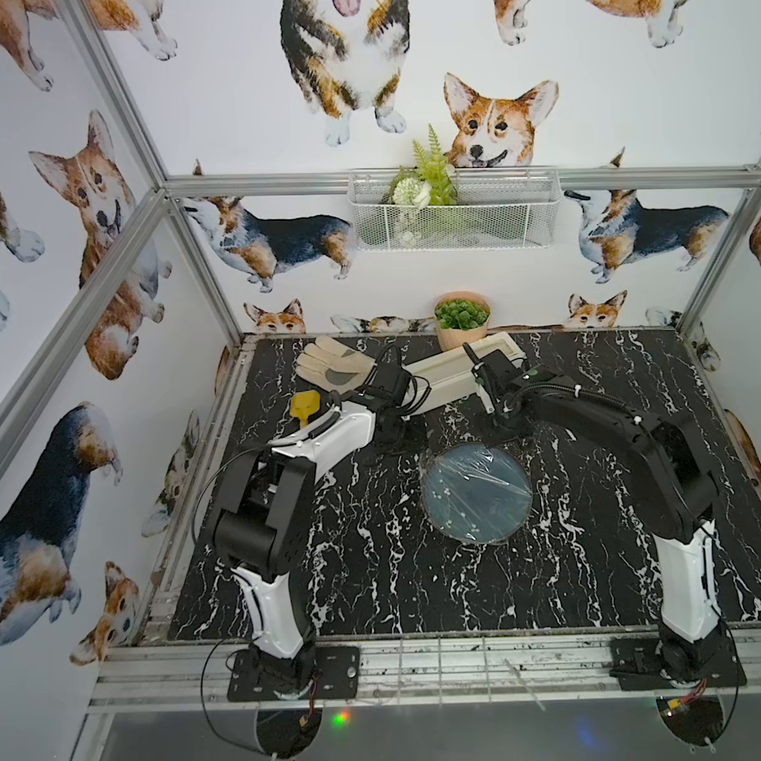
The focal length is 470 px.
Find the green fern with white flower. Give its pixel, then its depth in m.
(426, 181), 0.835 m
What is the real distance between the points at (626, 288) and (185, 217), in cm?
102.4
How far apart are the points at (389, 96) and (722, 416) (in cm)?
100.9
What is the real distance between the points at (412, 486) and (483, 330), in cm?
39.2
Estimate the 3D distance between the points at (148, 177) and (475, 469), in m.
0.849
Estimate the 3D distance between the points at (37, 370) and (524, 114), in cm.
86.9
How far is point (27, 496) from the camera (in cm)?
61.0
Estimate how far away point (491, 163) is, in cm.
94.3
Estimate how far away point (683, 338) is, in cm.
126.8
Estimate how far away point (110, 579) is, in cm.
78.7
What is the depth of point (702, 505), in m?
0.558
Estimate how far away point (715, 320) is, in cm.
118.4
